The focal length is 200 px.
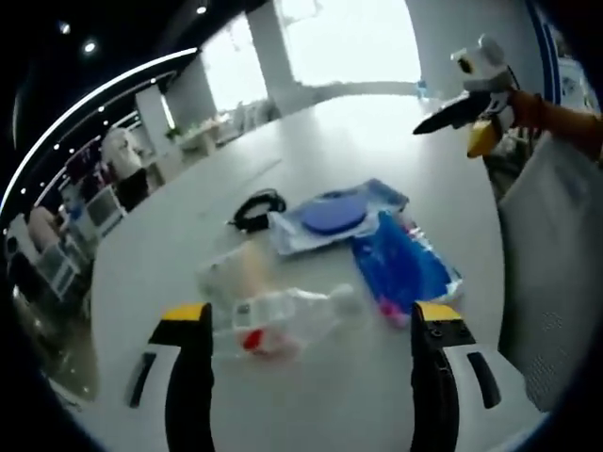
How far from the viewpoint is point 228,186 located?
0.518m

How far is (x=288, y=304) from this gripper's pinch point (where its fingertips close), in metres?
0.052

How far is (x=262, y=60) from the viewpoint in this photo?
2305 mm

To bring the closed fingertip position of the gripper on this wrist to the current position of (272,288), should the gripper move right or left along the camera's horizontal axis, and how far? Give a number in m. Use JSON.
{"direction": "left", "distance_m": 0.044}

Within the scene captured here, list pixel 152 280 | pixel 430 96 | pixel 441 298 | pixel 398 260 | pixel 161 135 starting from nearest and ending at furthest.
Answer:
pixel 441 298
pixel 398 260
pixel 152 280
pixel 430 96
pixel 161 135

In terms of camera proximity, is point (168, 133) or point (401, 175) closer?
point (401, 175)

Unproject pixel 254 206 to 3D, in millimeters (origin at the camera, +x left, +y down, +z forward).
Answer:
(113, -29, 401)

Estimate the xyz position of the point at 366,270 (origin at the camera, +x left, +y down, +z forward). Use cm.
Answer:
(-6.6, 5.8, 22.2)

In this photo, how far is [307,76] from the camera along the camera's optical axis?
2.223 metres

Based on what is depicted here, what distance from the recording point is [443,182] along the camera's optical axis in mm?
331

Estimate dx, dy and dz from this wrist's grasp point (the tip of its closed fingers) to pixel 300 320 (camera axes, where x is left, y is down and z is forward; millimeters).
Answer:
(8, 58, 74)

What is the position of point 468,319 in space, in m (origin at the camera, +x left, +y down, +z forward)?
(-0.168, 0.105, 0.142)

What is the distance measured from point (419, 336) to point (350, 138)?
0.633 metres

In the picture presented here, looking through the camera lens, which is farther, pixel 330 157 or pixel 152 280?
pixel 330 157

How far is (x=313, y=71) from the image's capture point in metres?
2.133

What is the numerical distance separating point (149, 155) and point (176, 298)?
18.502 ft

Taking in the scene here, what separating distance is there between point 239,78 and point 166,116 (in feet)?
8.855

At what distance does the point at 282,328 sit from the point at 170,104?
6.862 m

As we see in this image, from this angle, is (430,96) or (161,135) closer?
(430,96)

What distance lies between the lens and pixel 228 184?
0.531 metres

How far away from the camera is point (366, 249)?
0.242 m

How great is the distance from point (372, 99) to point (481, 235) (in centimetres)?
154.2

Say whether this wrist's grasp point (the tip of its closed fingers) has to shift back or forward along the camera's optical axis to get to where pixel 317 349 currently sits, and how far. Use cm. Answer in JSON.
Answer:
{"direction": "forward", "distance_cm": 4.4}

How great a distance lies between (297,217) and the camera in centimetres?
33.1

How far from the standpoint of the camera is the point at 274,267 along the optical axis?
0.264 metres

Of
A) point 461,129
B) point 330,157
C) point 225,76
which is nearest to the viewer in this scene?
point 330,157

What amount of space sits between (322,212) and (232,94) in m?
4.020
